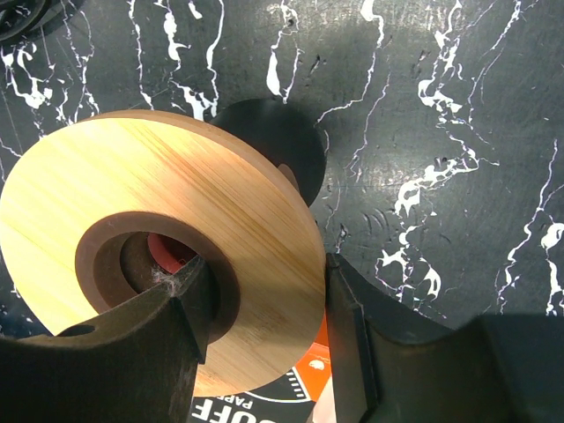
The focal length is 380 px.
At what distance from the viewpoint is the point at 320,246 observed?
0.410 feet

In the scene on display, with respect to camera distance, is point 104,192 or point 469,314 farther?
point 469,314

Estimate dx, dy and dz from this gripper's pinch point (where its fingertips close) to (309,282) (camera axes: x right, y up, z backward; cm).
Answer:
(1.4, -0.4, 2.3)

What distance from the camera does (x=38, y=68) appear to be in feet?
0.91

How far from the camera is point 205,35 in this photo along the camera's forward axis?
0.826 feet

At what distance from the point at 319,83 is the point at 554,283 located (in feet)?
0.75

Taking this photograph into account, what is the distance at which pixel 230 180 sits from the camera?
11.3 cm

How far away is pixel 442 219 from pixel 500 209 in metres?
0.04

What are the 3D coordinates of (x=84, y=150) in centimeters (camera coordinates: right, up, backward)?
(-6.0, 1.9, -11.6)

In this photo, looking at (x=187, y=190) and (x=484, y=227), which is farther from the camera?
(x=484, y=227)

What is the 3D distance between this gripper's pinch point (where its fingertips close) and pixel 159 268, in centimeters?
4.7

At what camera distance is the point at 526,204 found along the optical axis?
0.26m

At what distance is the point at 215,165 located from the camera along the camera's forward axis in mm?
112

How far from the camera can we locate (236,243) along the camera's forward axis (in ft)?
0.40

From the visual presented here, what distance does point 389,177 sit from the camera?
0.883 feet

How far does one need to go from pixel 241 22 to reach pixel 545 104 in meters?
0.20

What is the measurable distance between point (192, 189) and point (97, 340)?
60 mm

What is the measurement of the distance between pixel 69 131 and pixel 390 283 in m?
0.26

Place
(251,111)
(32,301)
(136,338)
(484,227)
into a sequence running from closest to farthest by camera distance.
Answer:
(136,338)
(32,301)
(251,111)
(484,227)

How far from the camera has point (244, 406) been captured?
31.0 centimetres

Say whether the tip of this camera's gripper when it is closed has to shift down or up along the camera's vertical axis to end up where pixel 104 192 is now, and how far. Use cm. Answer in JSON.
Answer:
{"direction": "up", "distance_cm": 2.5}

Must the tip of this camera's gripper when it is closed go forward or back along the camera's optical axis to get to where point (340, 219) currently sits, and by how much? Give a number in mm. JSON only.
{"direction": "forward", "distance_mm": 139}

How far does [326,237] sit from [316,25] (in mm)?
149

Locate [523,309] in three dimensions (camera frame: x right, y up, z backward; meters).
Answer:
(0.189, -0.077, -0.292)

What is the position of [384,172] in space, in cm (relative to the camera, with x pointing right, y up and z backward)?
(7.3, 2.8, -26.9)

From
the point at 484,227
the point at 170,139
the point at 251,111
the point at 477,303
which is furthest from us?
the point at 477,303

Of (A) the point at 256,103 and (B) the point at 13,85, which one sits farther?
(B) the point at 13,85
